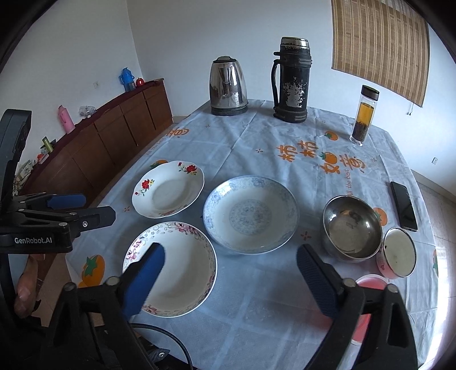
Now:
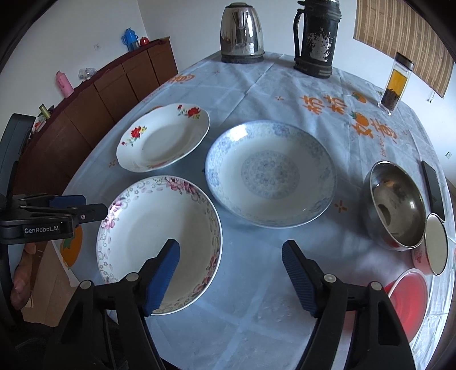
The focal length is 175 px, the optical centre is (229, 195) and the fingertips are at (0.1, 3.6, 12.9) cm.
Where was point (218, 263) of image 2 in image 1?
[215, 279]
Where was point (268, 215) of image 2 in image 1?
[249, 246]
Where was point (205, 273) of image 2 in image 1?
[206, 287]
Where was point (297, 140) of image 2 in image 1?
[271, 189]
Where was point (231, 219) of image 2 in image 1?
[223, 251]
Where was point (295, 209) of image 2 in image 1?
[268, 240]
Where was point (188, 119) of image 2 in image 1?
[187, 175]
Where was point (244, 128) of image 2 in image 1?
[230, 183]
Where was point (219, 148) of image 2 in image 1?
[212, 200]
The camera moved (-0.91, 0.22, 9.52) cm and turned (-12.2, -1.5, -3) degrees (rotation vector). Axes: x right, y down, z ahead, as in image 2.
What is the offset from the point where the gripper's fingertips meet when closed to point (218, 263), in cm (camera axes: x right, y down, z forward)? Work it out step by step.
In image 1: (215, 279)
Lens distortion: too large to triangulate
Depth ~ 16.4 cm
Right of the camera ~ -1.1 cm
Down from the camera ~ 6.7 cm
From the fingertips = (right, down, depth) - fingertips = (-1.1, 6.7, 16.4) - (0.1, 3.6, 12.9) = (-1.2, 3.1, 3.5) cm
Would closing now pinch that exact spot? no
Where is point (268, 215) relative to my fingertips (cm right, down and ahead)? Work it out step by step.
In image 1: (249, 246)
Lens distortion: small
Corrected for the turn = (249, 246) rotated by (12.2, 1.5, 3) degrees = (251, 209)
Shift in x = 251 - 268 = -17 px
Pixels from centre = 251 - 229 = 22 px
Depth = (focal length * move right - pixels from centre * move ahead) / shift = (175 * (-0.91) - 22 * 9.52) / (-17) = (-159.25 - 209.44) / (-17) = -368.69 / (-17) = 21.7 cm
Right of the camera = (x - centre x) * depth / focal length = (268 - 229) * 21.7 / 175 = 4.8 cm
Down from the camera = (y - centre y) * depth / focal length = (215 - 195) * 21.7 / 175 = 2.5 cm
From the fingertips = (right, down, depth) - fingertips = (4.8, 2.5, 21.7) - (0.1, 3.6, 12.9) = (4.7, -1.1, 8.8) cm
Would closing now pinch that exact spot? no
